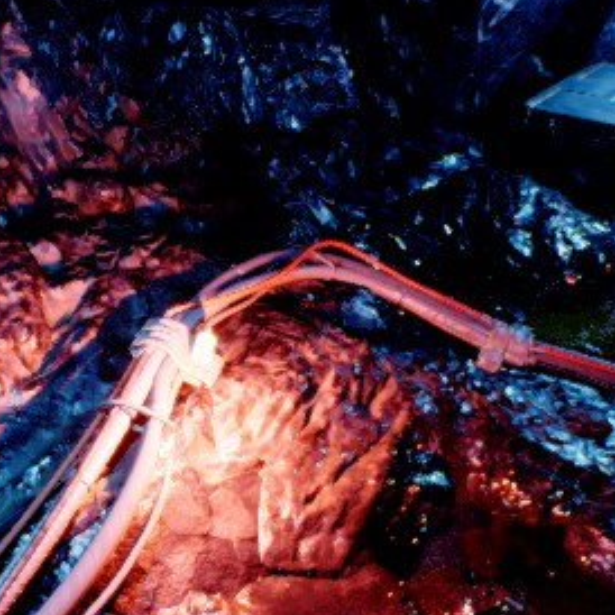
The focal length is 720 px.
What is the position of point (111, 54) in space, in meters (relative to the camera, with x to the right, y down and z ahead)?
(-1.14, -1.44, 4.05)

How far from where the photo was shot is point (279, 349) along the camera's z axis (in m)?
3.31

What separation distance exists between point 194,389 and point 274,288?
1010mm

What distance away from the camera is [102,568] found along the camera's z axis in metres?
2.15

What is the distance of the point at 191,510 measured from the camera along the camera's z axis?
257 cm

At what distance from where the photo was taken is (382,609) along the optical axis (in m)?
2.58

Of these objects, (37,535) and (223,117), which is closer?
(37,535)

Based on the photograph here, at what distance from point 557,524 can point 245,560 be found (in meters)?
1.37

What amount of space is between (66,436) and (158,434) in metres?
0.37

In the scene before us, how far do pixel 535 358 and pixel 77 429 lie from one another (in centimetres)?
244

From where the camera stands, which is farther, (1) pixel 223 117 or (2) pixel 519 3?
(2) pixel 519 3

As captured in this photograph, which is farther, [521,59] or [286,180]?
[521,59]

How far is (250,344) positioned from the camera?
131 inches

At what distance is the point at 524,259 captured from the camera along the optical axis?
550 cm

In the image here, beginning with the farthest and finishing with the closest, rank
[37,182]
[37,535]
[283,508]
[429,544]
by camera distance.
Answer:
[37,182] > [429,544] > [283,508] > [37,535]

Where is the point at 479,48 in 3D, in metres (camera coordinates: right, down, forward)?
(1.34, -2.15, 6.62)

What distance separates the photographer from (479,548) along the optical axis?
299 centimetres

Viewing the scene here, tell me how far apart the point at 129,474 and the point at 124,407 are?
0.99ft

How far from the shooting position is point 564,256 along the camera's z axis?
558 centimetres

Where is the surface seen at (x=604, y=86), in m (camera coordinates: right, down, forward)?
(2.42, -1.86, 6.97)

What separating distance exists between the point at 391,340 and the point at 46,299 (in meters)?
1.76

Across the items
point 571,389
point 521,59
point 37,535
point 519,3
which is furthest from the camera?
point 521,59

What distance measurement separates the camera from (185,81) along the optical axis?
4.45m
